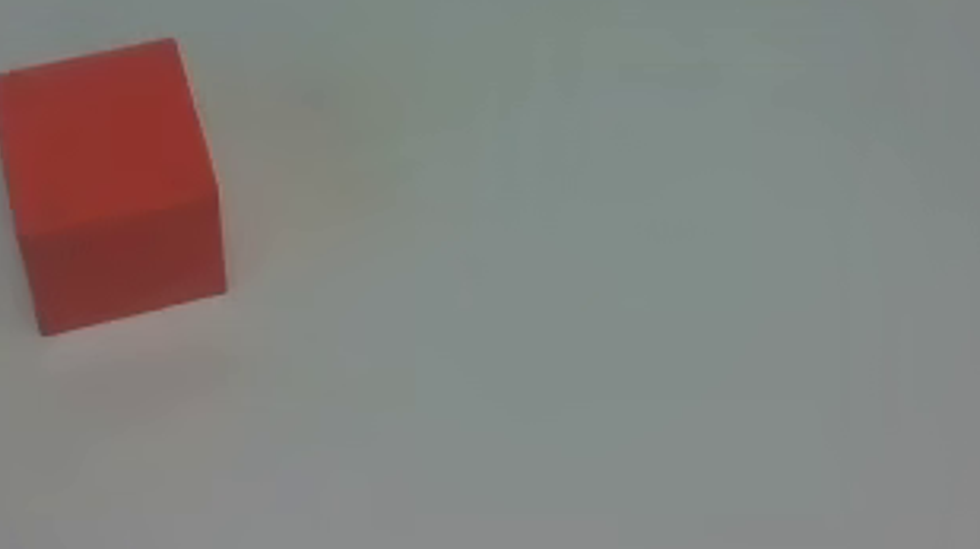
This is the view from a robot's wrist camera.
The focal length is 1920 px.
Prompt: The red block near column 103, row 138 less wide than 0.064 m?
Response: Yes

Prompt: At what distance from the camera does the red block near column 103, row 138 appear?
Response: 0.386 m

